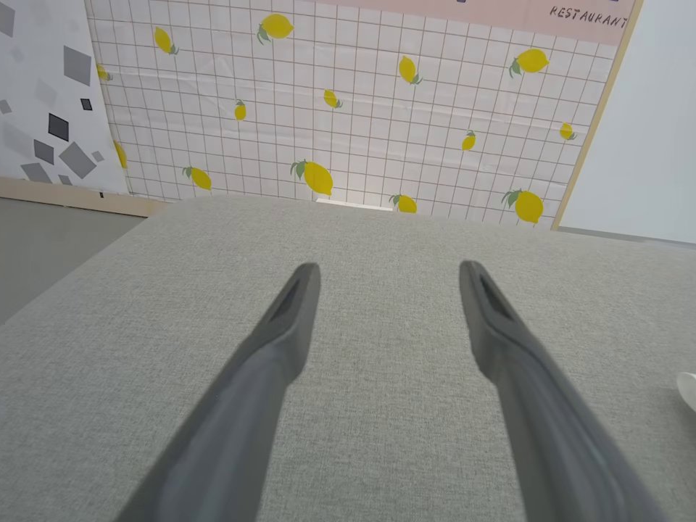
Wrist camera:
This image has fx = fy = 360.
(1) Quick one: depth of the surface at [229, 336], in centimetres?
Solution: 26.5 cm
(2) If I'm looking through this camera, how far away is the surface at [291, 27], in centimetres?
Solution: 77.9 cm
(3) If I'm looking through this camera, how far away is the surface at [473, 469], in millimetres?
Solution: 192 mm
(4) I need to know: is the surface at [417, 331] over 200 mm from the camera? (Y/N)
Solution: Y
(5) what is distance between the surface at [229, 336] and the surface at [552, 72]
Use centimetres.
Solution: 87.7 cm
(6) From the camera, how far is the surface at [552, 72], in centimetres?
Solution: 74.5 cm
